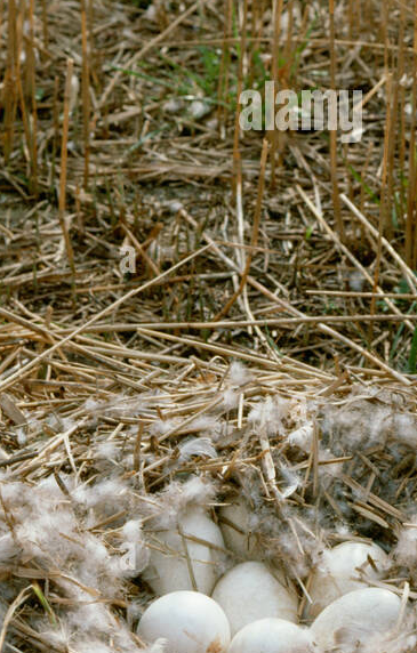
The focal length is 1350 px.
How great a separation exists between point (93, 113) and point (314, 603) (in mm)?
1040

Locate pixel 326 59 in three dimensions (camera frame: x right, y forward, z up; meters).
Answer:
(0.19, 2.21, 0.44)

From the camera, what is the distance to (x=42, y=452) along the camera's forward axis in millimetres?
1432

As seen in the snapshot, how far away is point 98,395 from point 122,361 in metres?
0.11

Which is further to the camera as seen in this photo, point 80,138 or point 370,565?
point 80,138

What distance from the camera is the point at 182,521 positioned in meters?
1.36

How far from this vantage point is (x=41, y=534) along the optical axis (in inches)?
50.6

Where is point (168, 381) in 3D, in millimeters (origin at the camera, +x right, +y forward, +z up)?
(-45, 1566, -62)

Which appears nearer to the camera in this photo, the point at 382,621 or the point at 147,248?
the point at 382,621

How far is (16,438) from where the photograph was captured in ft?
4.81

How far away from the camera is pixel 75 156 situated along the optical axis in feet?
6.79

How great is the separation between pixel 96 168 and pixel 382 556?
92cm

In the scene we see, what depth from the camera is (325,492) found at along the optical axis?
1.40 meters

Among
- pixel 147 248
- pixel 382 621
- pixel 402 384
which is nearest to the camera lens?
pixel 382 621

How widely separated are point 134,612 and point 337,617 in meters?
0.20

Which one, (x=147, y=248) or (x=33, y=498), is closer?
(x=33, y=498)

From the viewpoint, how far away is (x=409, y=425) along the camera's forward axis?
4.63 feet

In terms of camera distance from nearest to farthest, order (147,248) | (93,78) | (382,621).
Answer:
(382,621)
(147,248)
(93,78)

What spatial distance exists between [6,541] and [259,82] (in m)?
0.97

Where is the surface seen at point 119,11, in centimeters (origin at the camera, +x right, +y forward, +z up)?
(-16, 237, 56)

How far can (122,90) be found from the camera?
2193mm

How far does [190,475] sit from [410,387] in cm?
27

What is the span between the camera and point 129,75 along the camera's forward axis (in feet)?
7.30
